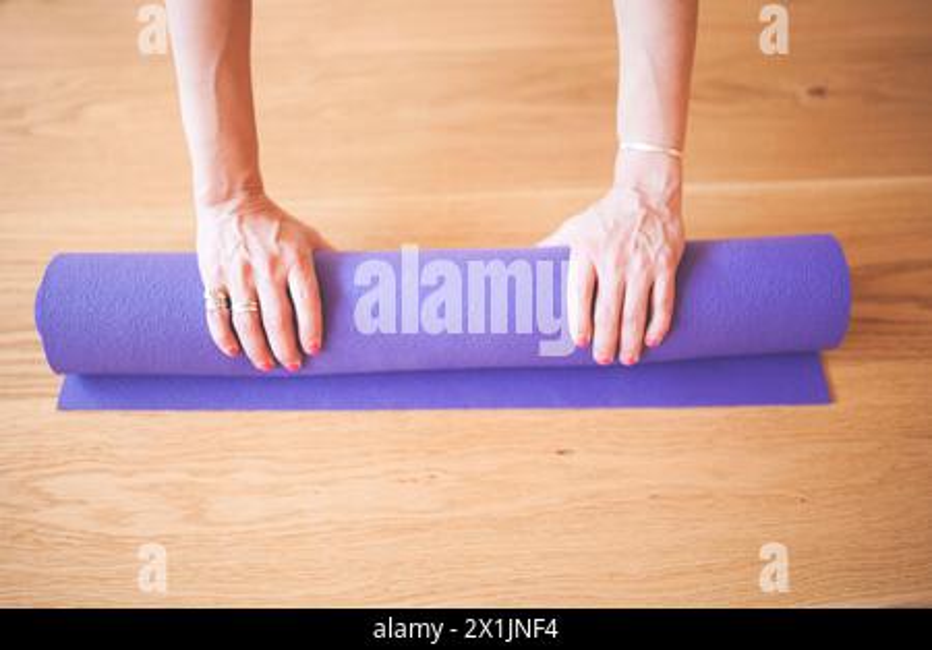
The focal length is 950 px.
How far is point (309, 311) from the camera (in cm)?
70.2
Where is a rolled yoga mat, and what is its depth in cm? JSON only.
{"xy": [452, 330], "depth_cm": 72.0}
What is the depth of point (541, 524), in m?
0.683
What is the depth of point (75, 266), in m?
0.729
